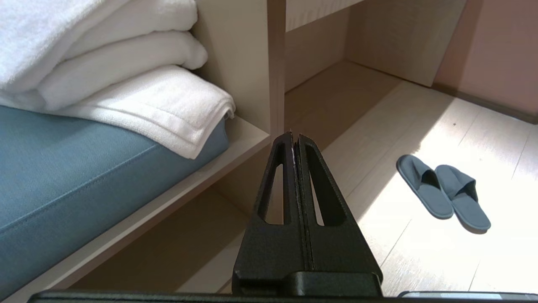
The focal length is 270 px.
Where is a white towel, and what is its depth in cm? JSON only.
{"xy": [126, 58], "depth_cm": 40.0}
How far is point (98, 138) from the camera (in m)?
0.360
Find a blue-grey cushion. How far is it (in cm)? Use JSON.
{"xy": [85, 169], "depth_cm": 32.8}
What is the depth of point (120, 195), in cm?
35.5
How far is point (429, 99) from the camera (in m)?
1.340
